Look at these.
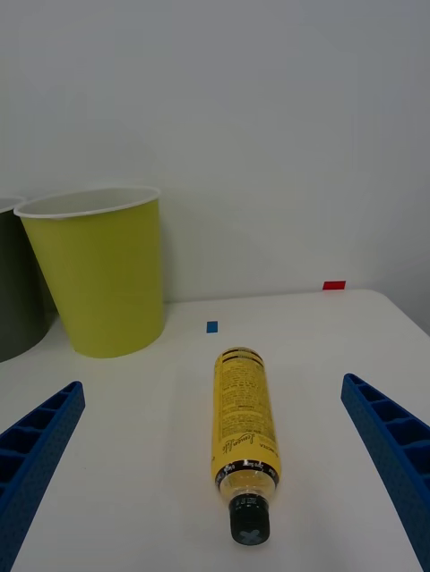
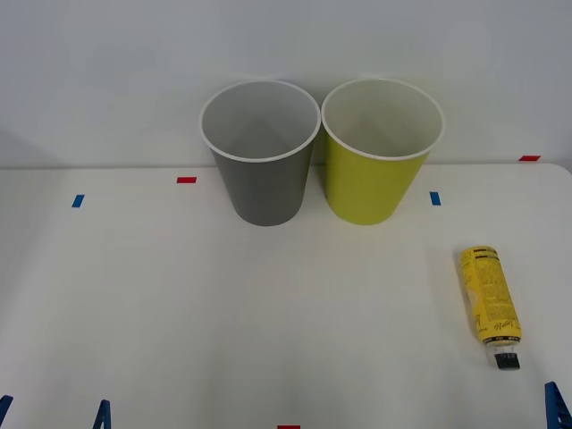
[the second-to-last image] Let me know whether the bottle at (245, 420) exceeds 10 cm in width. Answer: no
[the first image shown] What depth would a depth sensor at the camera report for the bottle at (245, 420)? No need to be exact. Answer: It's about 33 cm away.
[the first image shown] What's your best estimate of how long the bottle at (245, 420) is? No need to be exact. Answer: I'd guess 20 cm.
